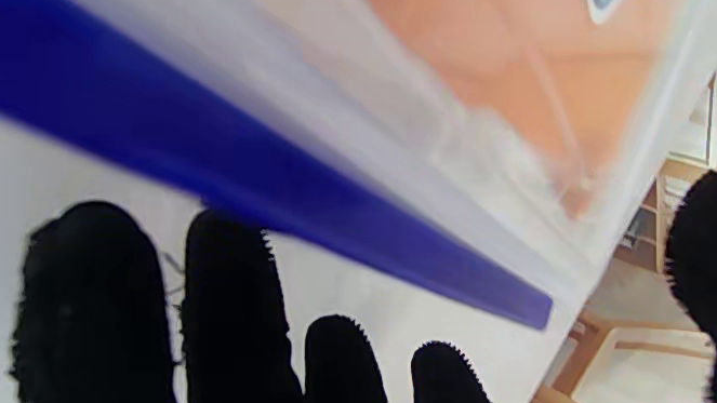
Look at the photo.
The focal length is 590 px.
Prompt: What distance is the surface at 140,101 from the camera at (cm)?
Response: 13.1

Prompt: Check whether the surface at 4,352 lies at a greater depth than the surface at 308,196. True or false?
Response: false

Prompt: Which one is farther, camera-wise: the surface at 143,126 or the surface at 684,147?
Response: surface at 684,147

